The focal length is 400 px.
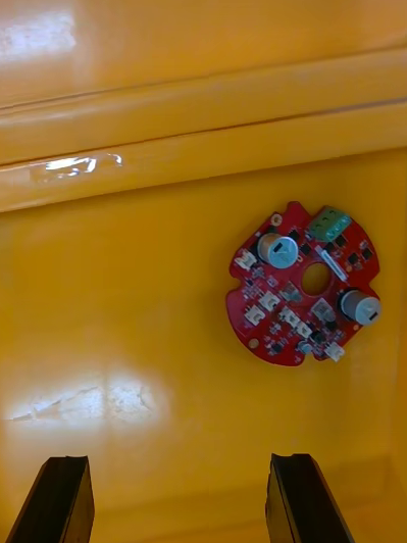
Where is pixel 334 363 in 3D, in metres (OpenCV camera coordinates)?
(0.082, 0.059, 0.256)

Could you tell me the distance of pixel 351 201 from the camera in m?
0.219

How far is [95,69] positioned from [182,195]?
0.228ft

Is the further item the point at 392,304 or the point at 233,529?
the point at 233,529

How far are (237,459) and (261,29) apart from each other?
0.844ft

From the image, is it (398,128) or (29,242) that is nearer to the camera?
(398,128)

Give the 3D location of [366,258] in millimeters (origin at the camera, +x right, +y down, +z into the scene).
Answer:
(91, -7, 230)

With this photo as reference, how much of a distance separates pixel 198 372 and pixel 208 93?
16.5 centimetres

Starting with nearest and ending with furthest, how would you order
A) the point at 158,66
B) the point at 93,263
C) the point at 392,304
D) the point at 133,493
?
the point at 158,66, the point at 93,263, the point at 392,304, the point at 133,493

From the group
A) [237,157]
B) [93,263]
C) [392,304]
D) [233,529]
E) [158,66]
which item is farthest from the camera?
[233,529]

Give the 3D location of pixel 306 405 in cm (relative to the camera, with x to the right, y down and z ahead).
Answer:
(6.8, 8.9, 26.6)

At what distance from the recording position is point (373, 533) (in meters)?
0.286

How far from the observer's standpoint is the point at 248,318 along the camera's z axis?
0.712 feet

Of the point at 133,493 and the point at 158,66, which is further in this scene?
the point at 133,493

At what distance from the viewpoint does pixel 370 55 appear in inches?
5.20

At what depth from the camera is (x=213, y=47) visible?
0.183 m

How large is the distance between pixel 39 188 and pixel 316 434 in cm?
24.2

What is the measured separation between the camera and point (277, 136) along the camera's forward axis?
137 millimetres

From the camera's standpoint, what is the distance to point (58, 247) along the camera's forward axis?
0.672ft

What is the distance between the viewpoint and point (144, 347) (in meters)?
0.233

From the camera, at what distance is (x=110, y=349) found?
23.1 cm

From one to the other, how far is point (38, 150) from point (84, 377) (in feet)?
0.488

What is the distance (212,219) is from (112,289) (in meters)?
0.066
